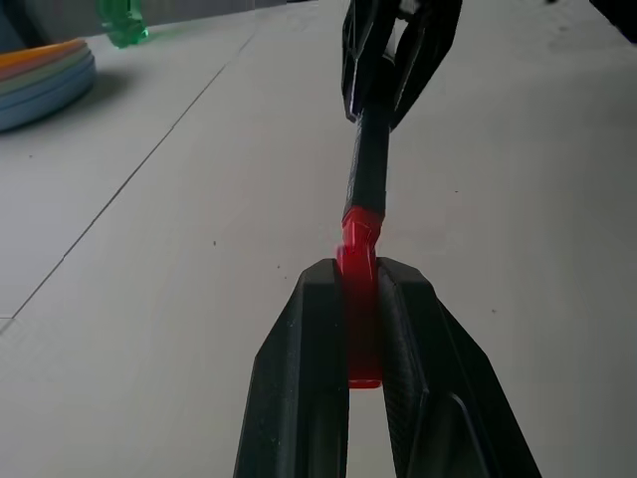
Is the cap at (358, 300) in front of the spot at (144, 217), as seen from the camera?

yes

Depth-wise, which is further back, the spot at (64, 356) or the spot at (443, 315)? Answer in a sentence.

Of the spot at (64, 356) and the spot at (443, 315), the one sitting further away is the spot at (64, 356).

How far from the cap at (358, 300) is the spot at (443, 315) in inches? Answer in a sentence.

The Euclidean distance from the spot at (443, 315) to the cap at (358, 300) measures 0.9 in.

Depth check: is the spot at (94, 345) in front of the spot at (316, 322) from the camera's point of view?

no

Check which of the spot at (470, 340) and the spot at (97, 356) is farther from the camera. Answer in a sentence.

Between the spot at (470, 340) and the spot at (97, 356), the greater distance from the camera belongs to the spot at (97, 356).

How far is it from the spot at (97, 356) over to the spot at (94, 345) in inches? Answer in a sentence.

Measured in 3D, the distance from the spot at (97, 356) to the spot at (94, 345) is 0.3 in.

